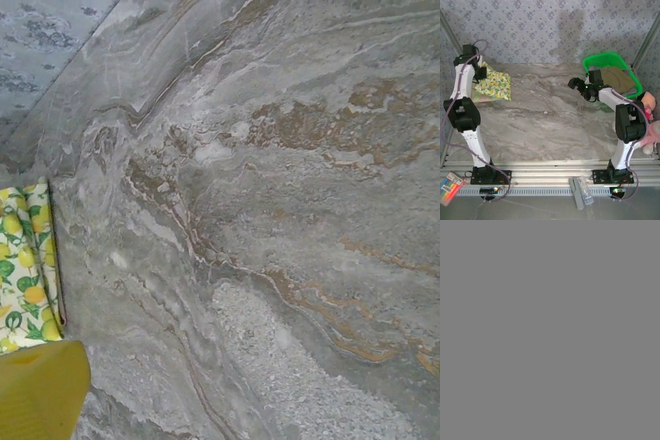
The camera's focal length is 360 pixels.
<question>fingertips to the fruit skirt near 4,285, forward component along the gripper's axis only, in millimetres?</question>
<answer>275 mm</answer>
<question>The fruit skirt near 4,285, relative to the gripper: left side or right side?</question>
<answer>Left</answer>
